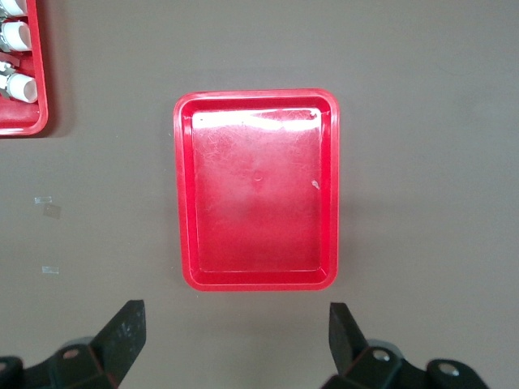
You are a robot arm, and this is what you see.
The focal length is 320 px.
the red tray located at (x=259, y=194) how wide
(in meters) 0.264
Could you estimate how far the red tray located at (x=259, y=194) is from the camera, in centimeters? 54.4
